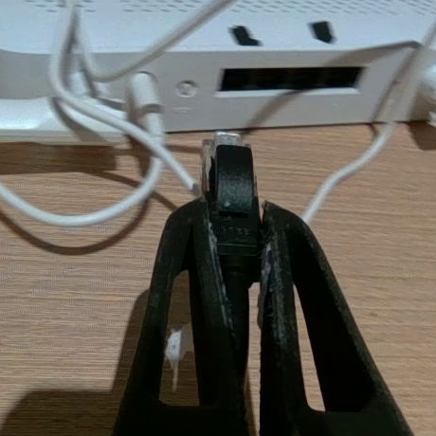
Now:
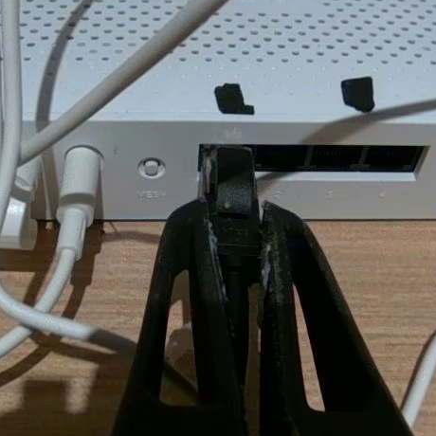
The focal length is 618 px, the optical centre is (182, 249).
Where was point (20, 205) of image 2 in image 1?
[117, 112]
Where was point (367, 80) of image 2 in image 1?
[324, 22]
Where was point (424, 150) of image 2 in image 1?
[361, 70]
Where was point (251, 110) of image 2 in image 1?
[257, 42]
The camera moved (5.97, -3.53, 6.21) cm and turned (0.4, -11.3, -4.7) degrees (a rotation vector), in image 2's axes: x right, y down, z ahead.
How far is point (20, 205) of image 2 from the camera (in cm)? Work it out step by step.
Match in image 1: (117, 112)
Lens distortion: small
Without the rotation = (117, 112) rotated by (-0.4, 11.3, 4.7) degrees = (250, 117)
Disparity in x = 250 - 20 = 230 px
Pixels from centre = 250 - 182 = 68 px
Depth = (focal length * move right - pixels from centre * move ahead) / disparity = (618 * 5.97 - 68 * 6.21) / 230 = (3689.46 - 422.28) / 230 = 3267.18 / 230 = 14.2 cm
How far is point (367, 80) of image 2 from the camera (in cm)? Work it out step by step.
Match in image 1: (324, 22)
Lens distortion: small
Without the rotation = (324, 22) rotated by (-0.4, 11.3, 4.7) degrees = (479, 29)
Disparity in x = 479 - 367 = 112 px
Pixels from centre = 479 - 182 = 297 px
Depth = (focal length * move right - pixels from centre * move ahead) / disparity = (618 * 5.97 - 297 * 6.21) / 112 = (3689.46 - 1844.37) / 112 = 1845.09 / 112 = 16.5 cm
